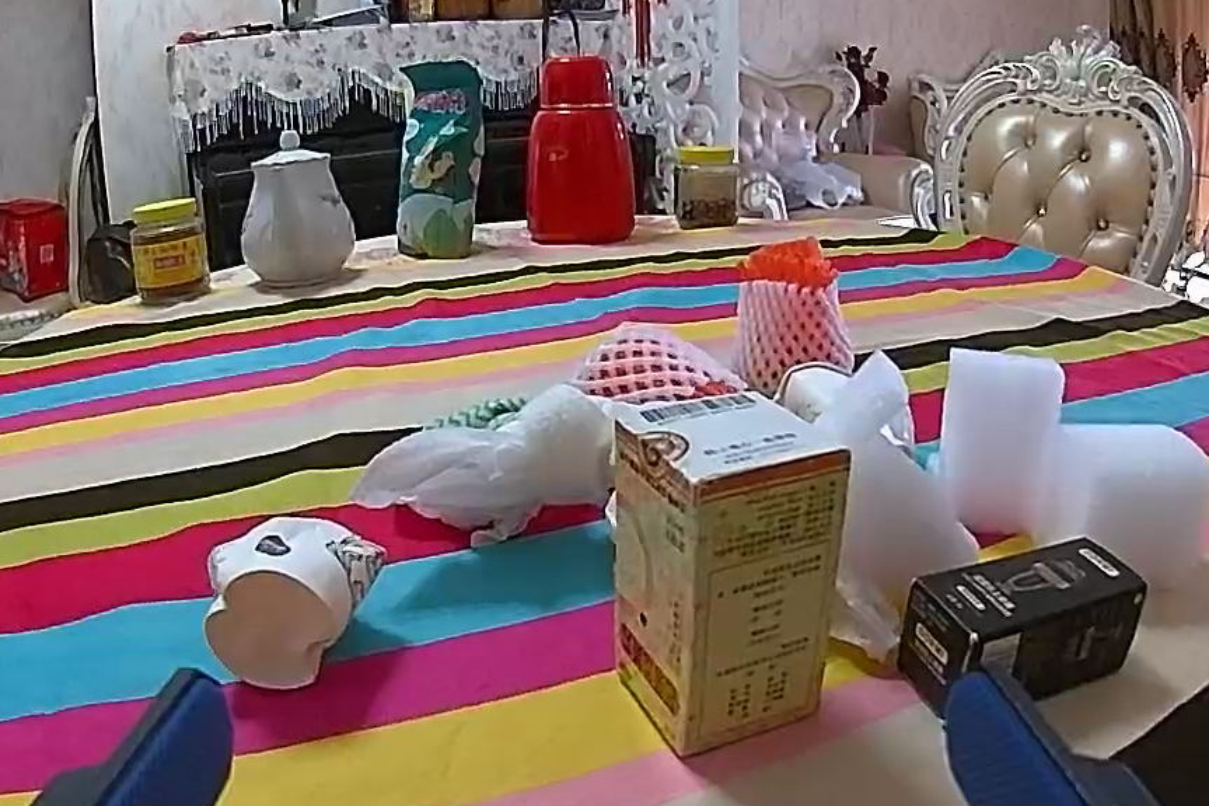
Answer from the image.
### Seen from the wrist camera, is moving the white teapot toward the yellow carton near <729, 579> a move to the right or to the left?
right

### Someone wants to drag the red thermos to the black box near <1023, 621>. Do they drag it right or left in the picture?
right

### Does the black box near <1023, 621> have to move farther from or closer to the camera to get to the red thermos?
farther

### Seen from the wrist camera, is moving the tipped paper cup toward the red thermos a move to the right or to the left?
right

